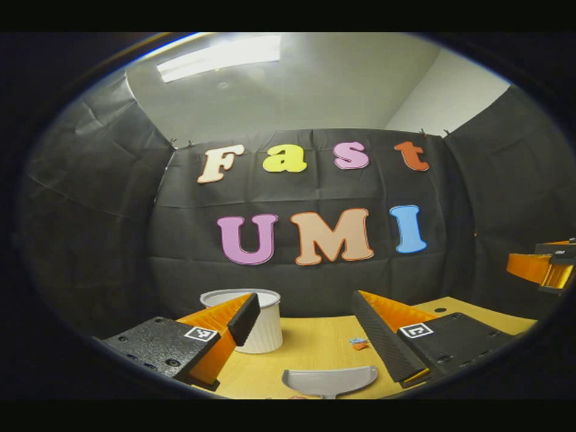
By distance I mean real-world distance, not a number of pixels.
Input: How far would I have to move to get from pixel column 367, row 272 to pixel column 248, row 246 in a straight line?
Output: around 440 mm
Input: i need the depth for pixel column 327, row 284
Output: around 620 mm
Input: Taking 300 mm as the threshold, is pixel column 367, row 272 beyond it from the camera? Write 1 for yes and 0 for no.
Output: 1
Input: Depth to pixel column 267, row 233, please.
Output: around 667 mm
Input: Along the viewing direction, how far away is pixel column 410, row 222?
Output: around 615 mm
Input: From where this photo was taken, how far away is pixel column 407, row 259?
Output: around 596 mm
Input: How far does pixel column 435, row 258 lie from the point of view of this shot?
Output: around 584 mm
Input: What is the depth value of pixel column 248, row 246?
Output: around 671 mm
